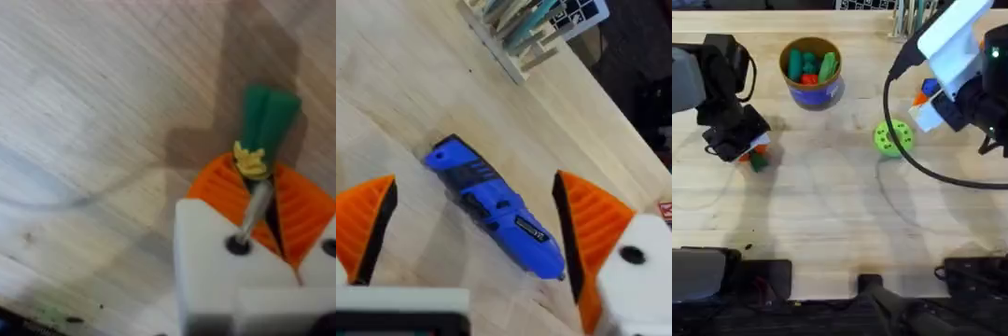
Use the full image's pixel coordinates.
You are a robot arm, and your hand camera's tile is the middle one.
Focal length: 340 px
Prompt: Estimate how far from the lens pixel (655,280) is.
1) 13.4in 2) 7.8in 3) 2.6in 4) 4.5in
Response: 4)

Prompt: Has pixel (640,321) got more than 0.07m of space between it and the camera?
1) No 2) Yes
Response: 2)

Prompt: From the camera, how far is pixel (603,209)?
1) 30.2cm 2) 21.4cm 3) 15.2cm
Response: 3)

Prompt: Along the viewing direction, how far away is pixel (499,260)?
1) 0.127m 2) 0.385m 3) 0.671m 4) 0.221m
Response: 2)

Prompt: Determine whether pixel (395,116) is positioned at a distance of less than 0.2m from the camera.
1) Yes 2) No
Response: 2)

